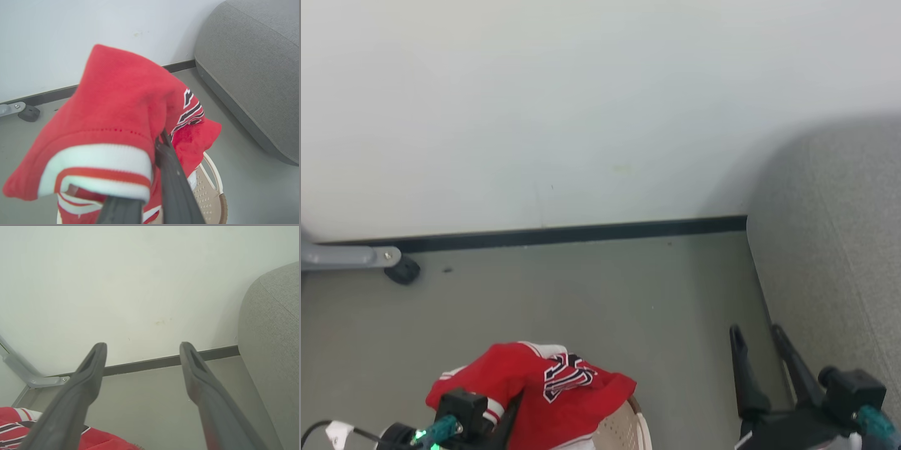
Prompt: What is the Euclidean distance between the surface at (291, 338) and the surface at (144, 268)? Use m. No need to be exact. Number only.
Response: 0.39

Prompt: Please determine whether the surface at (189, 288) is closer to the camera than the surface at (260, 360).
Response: No

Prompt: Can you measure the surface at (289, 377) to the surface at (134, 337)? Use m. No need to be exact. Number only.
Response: 0.48

